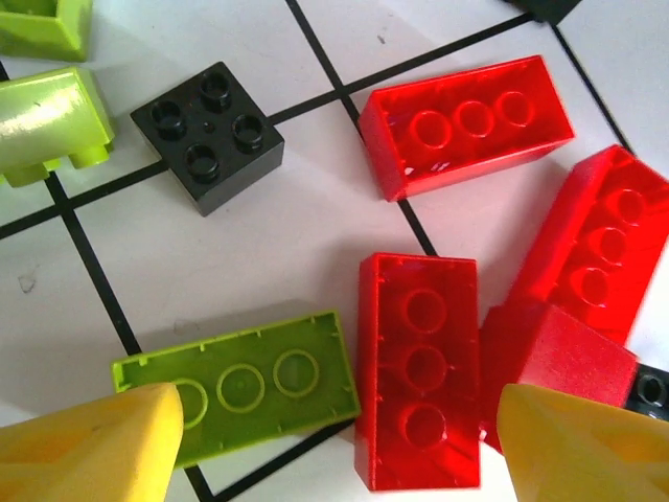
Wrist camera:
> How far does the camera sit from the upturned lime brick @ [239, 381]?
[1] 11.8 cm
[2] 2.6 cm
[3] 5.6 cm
1
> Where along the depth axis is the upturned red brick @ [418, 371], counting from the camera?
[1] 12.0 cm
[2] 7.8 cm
1
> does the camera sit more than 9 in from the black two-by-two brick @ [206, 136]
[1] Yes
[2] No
2
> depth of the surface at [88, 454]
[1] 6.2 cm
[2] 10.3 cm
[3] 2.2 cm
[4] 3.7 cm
1
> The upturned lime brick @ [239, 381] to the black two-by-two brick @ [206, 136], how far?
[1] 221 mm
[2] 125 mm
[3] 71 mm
3
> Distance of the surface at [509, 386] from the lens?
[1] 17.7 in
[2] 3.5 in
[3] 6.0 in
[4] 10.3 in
2
